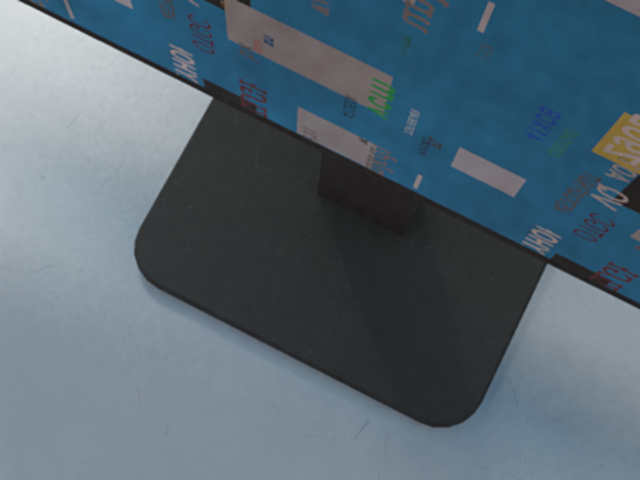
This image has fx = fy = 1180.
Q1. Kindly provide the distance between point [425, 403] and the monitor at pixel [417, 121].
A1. 23.5cm

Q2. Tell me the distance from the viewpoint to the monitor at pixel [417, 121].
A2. 47.2cm

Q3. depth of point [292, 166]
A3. 68.9cm

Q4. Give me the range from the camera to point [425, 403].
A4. 66.0cm

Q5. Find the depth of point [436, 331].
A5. 67.0cm

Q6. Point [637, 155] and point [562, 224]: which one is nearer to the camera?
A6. Point [637, 155]

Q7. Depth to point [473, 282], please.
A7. 67.7cm

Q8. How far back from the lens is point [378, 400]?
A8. 66.3cm

